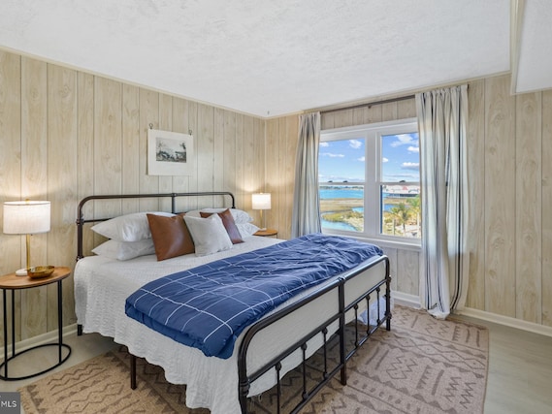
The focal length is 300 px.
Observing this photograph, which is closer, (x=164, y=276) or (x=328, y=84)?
(x=164, y=276)

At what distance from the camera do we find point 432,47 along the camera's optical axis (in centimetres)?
250

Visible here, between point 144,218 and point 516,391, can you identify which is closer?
point 516,391

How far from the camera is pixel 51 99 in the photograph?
2.64 metres

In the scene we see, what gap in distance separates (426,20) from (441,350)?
2607mm

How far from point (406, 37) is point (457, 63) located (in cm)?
84

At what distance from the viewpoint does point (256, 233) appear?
14.3ft

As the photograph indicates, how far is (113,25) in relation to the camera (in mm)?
2076

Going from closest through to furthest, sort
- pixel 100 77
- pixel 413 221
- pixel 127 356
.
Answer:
pixel 127 356 → pixel 100 77 → pixel 413 221

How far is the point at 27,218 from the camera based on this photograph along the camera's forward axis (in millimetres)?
2199

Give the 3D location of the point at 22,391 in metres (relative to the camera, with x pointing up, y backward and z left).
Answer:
(-1.27, -1.98, 1.75)

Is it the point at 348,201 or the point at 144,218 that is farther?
the point at 348,201

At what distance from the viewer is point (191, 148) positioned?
382 cm

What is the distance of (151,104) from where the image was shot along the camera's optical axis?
11.1ft

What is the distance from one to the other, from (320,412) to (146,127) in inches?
125

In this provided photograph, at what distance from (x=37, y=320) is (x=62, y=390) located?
944mm

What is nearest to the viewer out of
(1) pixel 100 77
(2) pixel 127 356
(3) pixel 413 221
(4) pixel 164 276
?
(4) pixel 164 276

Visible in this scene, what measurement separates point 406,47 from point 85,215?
3.31 m

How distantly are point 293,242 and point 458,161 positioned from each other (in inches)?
77.5

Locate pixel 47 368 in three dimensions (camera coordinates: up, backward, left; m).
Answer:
(-1.26, -2.24, 1.79)

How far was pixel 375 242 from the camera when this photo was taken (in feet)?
13.1

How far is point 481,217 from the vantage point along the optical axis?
3239 millimetres

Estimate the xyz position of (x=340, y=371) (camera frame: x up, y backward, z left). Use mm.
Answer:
(-1225, -2231, -472)
